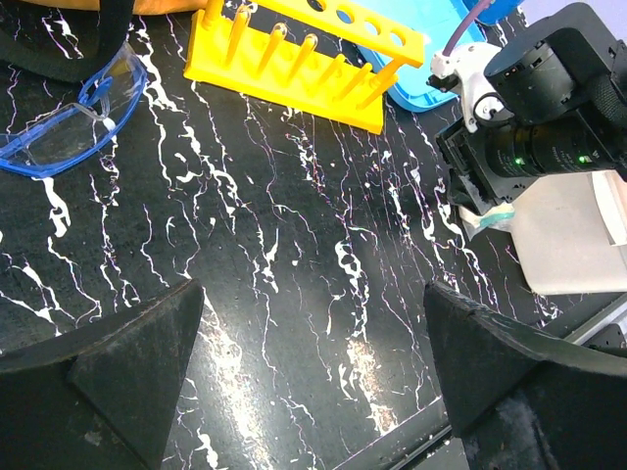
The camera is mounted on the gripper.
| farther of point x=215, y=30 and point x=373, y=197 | point x=373, y=197 |
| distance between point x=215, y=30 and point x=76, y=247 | 25.4 centimetres |
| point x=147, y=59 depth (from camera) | 36.8 centimetres |
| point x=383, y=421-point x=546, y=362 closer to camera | point x=546, y=362 |
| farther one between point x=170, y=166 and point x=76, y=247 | point x=170, y=166 |
